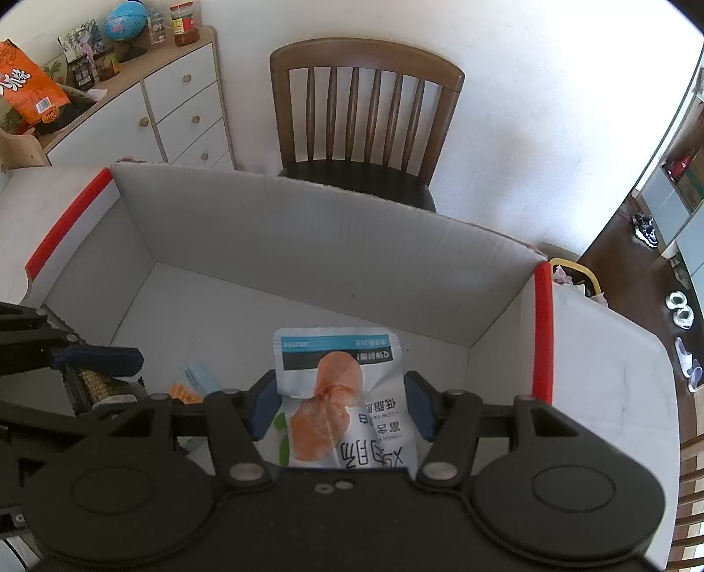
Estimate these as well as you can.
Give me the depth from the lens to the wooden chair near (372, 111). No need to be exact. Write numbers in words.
Seventy-four centimetres.
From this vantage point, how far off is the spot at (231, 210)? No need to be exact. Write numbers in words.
Eighteen centimetres.
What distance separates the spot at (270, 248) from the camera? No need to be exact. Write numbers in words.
Twenty centimetres.
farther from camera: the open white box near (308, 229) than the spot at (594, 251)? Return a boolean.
False
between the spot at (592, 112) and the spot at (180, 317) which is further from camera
The spot at (592, 112).
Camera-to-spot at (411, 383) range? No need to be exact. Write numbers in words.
Twelve centimetres.
